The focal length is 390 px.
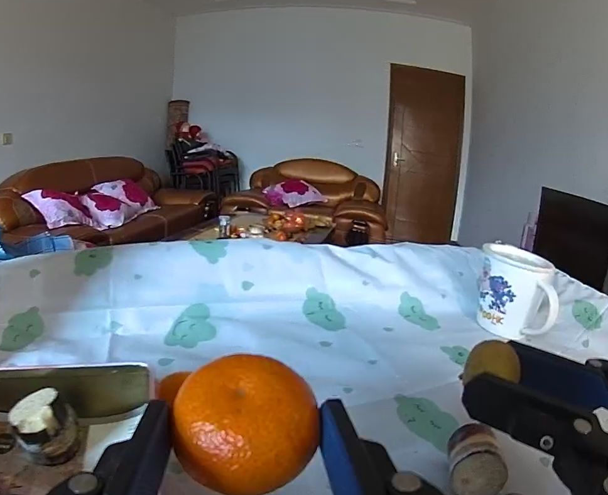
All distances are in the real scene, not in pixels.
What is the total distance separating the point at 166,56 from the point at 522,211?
13.818 feet

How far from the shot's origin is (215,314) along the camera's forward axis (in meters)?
0.379

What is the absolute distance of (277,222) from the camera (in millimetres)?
2246

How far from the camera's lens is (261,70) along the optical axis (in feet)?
13.913

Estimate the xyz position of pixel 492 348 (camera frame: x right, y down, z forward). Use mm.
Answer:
(76, 36, 135)

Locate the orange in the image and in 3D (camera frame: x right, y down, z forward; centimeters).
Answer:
(247, 426), at (-1.5, 4.8, 9.4)

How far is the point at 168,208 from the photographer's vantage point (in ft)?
10.352

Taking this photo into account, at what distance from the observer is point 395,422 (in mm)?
253

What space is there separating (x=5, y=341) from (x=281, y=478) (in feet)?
1.109

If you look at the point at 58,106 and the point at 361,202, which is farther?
the point at 361,202

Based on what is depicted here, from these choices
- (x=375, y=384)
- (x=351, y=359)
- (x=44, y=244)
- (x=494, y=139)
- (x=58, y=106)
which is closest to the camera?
(x=375, y=384)

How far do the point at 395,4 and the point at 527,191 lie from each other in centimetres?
259.5

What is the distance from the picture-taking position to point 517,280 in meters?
0.397

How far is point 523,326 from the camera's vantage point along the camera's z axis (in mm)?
408

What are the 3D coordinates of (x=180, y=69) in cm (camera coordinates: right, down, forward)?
(-146.0, -233.2, 436.7)

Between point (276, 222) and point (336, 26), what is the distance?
313.0 centimetres

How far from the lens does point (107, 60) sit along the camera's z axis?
10.260 feet

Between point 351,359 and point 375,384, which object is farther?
point 351,359
